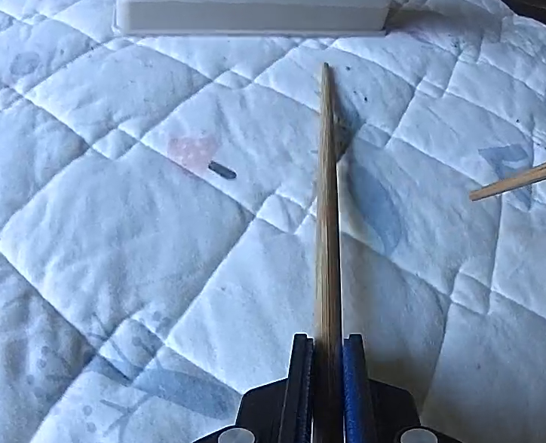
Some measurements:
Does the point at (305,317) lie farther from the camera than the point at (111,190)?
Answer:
No.
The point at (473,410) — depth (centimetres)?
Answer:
13.3 centimeters or so.
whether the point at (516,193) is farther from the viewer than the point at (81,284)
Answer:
Yes.
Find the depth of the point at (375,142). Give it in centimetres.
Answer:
I'd say 22.2 centimeters.
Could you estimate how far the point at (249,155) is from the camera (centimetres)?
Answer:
Somewhere near 20.1 centimeters.
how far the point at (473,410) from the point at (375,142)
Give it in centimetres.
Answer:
~13.6 centimeters
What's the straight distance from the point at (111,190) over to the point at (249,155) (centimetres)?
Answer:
Estimated: 6.1 centimeters.
